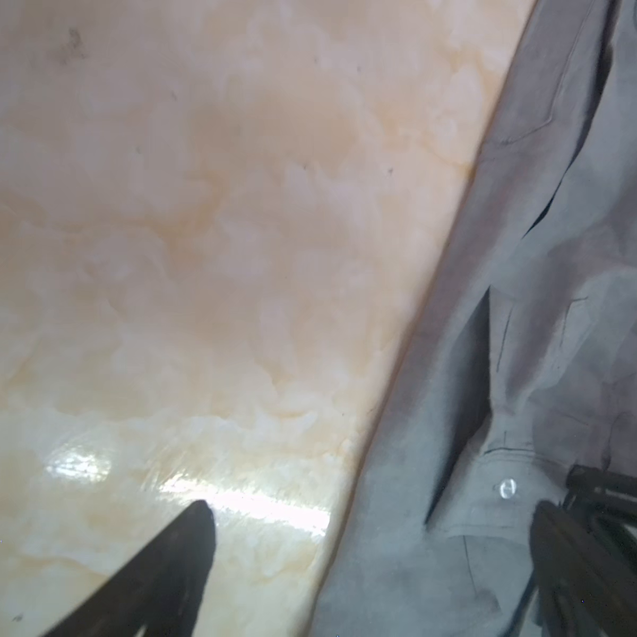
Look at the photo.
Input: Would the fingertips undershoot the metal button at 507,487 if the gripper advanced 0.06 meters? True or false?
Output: True.
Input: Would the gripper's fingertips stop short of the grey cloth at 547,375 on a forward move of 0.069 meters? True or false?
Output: True.
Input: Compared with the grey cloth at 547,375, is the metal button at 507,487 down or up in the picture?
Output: Down.
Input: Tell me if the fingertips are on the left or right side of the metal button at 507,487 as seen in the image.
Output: Left.
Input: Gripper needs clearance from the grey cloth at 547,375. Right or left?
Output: Left.
